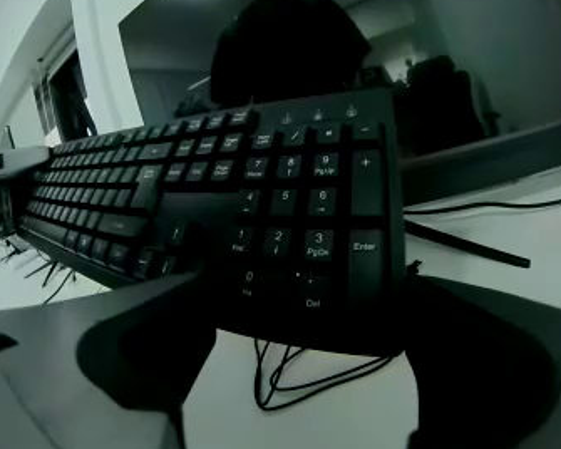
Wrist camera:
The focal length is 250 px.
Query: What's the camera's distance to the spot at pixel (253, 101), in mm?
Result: 289
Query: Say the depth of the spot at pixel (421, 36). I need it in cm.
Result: 18.5
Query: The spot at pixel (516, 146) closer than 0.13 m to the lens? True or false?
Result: False
